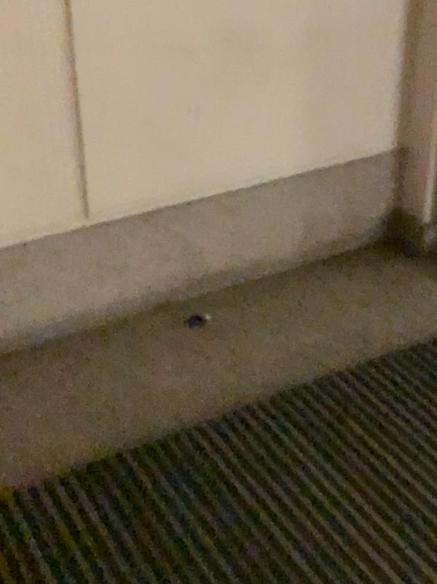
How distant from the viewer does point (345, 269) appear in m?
2.73

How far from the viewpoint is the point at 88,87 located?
2176mm

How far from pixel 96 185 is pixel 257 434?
2.34 feet

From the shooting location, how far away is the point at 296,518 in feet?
6.22

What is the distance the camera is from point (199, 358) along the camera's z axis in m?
2.36

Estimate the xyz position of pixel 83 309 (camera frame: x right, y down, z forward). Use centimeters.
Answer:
(-34, 4, 245)

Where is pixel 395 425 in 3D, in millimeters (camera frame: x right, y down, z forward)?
(393, 297, 2134)

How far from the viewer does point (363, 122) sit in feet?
8.61

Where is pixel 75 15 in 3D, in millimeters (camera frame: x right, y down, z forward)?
(-317, -606, 2079)

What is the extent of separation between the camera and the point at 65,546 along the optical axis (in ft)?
6.08

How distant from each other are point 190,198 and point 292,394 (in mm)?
589

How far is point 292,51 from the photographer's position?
94.8 inches

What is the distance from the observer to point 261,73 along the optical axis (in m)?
2.40

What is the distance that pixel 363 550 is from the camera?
1824mm
